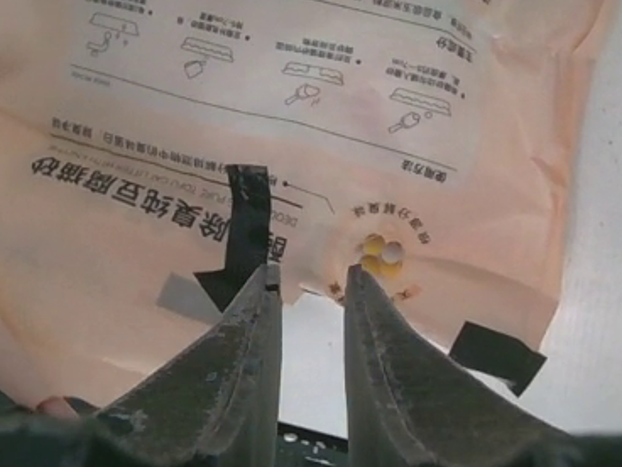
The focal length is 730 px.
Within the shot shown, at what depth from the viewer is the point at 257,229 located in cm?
31.4

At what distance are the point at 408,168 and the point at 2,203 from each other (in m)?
0.173

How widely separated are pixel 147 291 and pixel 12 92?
0.402 ft

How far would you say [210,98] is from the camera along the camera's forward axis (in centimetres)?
31.1

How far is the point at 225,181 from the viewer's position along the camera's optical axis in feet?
1.041

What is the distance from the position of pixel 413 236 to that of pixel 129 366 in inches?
4.79

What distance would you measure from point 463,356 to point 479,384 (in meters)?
0.182

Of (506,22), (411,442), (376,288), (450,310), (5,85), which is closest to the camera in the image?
(411,442)

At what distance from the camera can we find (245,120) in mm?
309

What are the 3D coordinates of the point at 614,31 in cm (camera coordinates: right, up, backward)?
(10.9, 7.2, -25.5)

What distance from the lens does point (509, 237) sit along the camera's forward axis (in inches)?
11.22

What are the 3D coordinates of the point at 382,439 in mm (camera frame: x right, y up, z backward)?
(7, -20, -73)

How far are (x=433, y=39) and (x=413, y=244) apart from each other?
0.081 metres

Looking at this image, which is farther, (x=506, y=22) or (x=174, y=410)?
(x=506, y=22)

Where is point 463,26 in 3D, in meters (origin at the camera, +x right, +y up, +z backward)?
(0.057, 0.077, -0.266)

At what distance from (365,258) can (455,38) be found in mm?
94

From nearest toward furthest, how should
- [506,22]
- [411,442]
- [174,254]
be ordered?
[411,442]
[506,22]
[174,254]

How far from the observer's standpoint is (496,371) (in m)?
0.263

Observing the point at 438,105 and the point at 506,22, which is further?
the point at 438,105

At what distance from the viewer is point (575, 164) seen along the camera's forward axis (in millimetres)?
274

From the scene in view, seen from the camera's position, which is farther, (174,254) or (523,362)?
(174,254)

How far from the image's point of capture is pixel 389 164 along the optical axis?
29.3 cm

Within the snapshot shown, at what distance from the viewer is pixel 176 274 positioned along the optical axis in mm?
302
